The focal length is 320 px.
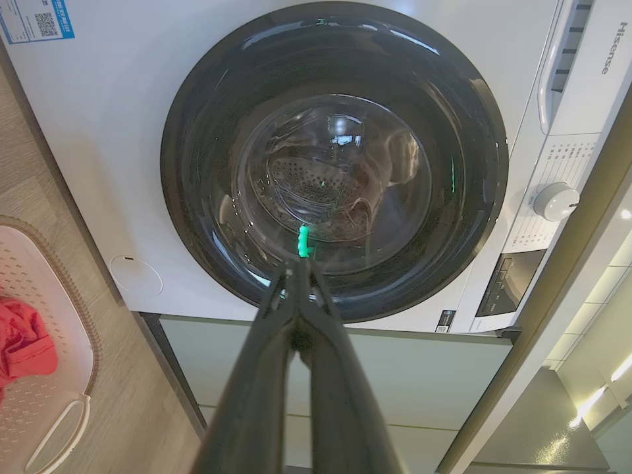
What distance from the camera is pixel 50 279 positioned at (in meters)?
0.399

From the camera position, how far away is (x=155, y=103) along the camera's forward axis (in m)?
0.431

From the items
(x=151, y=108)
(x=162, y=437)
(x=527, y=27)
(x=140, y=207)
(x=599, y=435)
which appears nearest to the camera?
(x=527, y=27)

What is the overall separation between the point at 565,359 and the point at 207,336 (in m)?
1.495

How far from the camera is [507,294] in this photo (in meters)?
0.577

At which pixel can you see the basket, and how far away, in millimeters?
[53, 382], 441 millimeters

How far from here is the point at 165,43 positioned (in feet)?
1.262

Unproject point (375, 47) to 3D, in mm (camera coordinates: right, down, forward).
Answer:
(64, -204, 340)

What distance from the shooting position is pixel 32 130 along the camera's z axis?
488 mm

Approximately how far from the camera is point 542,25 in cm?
33.8

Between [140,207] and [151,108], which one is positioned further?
[140,207]

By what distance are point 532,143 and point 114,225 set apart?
0.667m

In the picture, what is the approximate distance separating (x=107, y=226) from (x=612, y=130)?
79.5 cm

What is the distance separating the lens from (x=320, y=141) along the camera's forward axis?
467 millimetres

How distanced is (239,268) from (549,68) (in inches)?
19.78

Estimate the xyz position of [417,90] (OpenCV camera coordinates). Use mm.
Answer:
(118, -171, 373)

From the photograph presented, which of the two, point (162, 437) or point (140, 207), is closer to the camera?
point (140, 207)

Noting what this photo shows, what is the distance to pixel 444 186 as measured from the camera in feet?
1.470
